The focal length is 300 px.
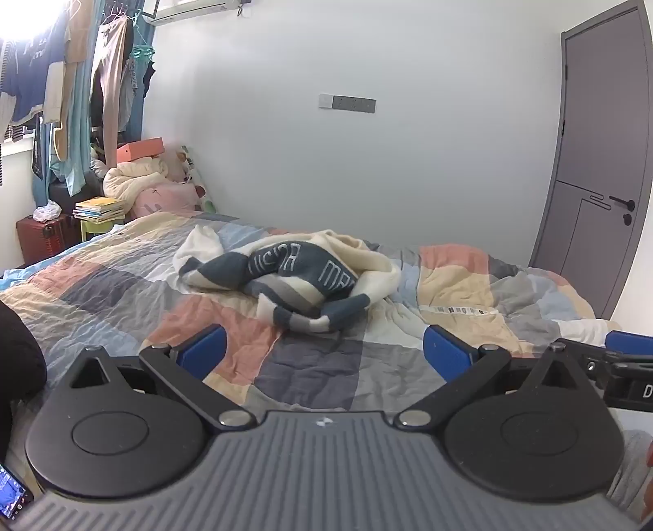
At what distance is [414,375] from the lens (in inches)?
19.22

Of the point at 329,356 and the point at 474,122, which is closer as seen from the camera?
the point at 329,356

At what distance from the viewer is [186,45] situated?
5.614 feet

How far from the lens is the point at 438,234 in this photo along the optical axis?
190.4cm

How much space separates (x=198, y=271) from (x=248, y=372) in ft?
0.959

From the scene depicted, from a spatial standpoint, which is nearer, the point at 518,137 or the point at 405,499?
the point at 405,499

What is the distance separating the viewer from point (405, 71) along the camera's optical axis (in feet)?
5.213

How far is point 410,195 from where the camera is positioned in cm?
185.5

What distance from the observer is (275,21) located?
1580 mm

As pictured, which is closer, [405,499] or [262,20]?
[405,499]

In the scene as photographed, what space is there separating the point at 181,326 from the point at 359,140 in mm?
1601

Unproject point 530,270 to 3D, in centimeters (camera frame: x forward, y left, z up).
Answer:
(92.2, -73.4, -5.0)

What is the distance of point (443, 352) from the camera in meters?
0.120

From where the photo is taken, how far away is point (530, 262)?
183.0cm

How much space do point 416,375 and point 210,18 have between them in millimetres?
2463

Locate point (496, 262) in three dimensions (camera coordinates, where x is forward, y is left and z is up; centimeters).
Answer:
(91.4, -57.1, -2.0)

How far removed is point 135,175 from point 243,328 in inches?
67.31
